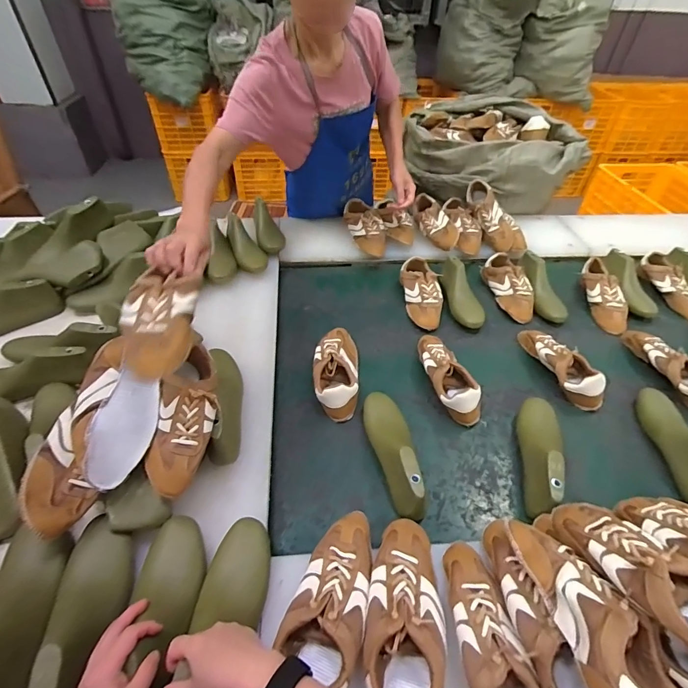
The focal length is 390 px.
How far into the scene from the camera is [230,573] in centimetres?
54.5

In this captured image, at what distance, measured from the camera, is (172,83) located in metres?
2.307

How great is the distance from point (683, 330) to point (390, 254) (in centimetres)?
82.5

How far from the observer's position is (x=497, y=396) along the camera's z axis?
88.9cm

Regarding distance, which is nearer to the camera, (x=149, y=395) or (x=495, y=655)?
(x=495, y=655)

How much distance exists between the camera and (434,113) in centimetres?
158.7

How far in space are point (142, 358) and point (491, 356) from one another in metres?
0.787

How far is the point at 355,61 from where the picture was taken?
3.129 feet

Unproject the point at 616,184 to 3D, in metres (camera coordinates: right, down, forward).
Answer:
(1.270, -0.745, 1.822)

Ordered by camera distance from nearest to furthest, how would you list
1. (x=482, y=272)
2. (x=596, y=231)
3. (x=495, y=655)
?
(x=495, y=655) < (x=482, y=272) < (x=596, y=231)

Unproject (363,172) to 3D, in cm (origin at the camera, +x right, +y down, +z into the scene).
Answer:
(6.5, -55.7, 126.9)

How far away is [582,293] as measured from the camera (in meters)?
1.157

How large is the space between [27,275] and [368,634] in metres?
0.990

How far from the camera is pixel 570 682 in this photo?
1.619ft

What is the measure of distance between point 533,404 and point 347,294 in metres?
0.564

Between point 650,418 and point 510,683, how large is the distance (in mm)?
608

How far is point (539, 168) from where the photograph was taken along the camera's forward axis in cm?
124.3

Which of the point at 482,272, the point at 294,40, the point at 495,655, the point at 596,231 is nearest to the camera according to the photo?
the point at 495,655

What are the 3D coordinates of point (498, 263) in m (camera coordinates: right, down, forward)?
(0.468, -0.243, 1.185)

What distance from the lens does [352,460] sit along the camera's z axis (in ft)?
2.525

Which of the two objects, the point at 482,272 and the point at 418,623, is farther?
the point at 482,272

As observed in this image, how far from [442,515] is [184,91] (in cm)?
272.1
